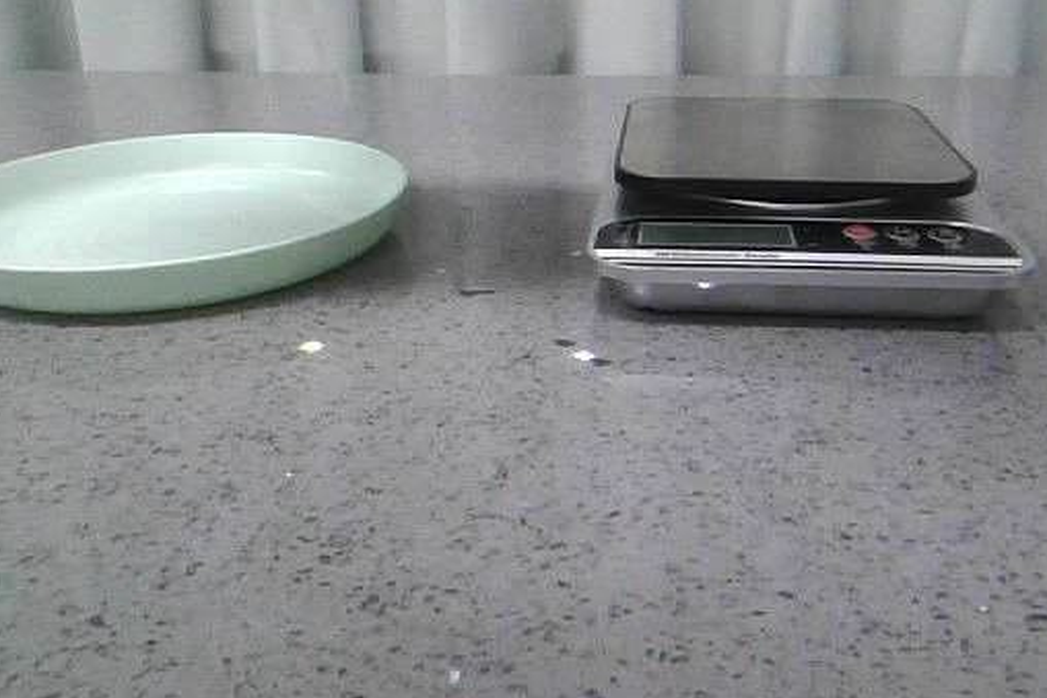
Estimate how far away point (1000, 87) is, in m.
0.764
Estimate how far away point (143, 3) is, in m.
0.749
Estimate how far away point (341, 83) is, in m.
0.771
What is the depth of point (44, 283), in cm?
32.6
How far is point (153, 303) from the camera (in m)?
0.336
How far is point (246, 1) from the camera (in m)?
0.807
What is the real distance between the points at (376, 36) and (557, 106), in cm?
15.4
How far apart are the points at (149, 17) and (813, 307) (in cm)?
63.0
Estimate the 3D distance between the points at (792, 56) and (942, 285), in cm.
47.8
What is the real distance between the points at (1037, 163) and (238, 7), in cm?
67.4
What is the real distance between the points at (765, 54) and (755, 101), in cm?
3.9
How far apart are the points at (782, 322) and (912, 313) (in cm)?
4.2
